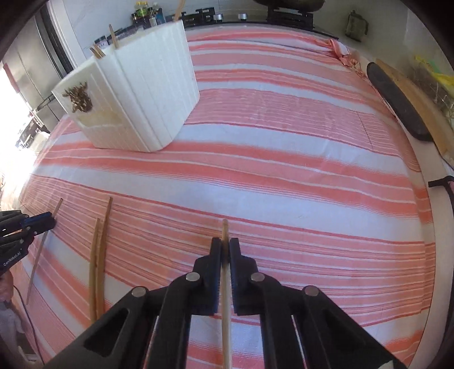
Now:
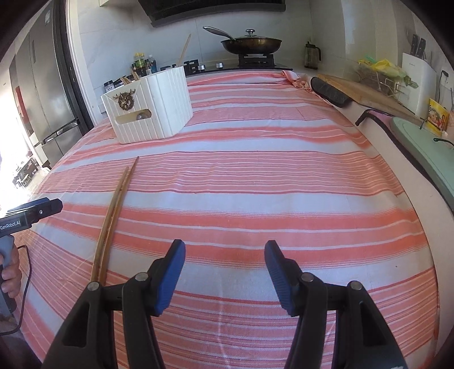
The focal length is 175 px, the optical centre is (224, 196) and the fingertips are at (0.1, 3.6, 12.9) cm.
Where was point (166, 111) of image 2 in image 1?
[145, 113]
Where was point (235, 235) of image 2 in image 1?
out of view
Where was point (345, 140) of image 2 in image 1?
[417, 216]
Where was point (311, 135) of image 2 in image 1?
[381, 194]
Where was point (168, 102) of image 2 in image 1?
[147, 97]
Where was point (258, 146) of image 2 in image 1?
[306, 217]
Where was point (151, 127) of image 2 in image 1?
[126, 136]
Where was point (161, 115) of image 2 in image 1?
[136, 120]
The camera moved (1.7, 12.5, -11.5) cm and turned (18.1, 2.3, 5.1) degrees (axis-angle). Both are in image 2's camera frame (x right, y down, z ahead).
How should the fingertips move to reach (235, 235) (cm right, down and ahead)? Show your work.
Match in image 1: out of view, so can't triangulate
Depth ≈ 14.9 cm
Right of the camera = (x - centre x) · depth / focal length = (235 - 224) · 14.9 / 175 = 0.9 cm
Down from the camera = (y - centre y) · depth / focal length = (235 - 196) · 14.9 / 175 = 3.3 cm
From the fingertips = (right, down, depth) - fingertips = (0.9, 3.3, 14.9) - (0.1, 3.6, 12.9) = (0.8, -0.3, 2.0) cm
Would closing now pinch that exact spot? no
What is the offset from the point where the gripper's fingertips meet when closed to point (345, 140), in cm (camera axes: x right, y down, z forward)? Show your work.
Match in image 1: (417, 216)
Lens distortion: too large to triangulate
Depth ≈ 22.1 cm
Right of the camera ≈ 19.5 cm
Down from the camera ≈ -8.9 cm
From the fingertips = (right, down, depth) - fingertips = (19.5, -8.9, 22.1) - (0.1, 3.6, 12.9) = (19.4, -12.5, 9.2) cm
Would closing now pinch that exact spot? no
